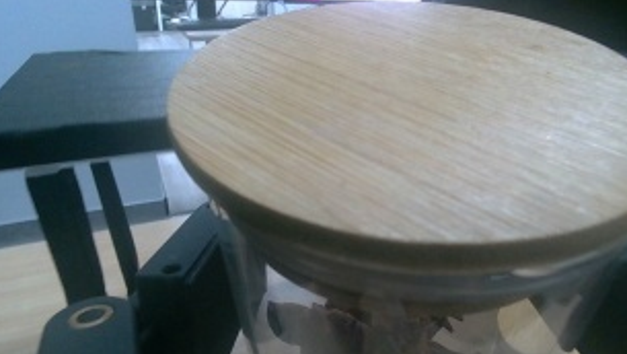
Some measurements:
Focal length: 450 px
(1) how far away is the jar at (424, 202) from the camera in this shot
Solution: Around 1.9 inches.
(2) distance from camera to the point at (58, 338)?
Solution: 2.5 inches from the camera.
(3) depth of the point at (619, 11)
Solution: 44.4 inches from the camera.
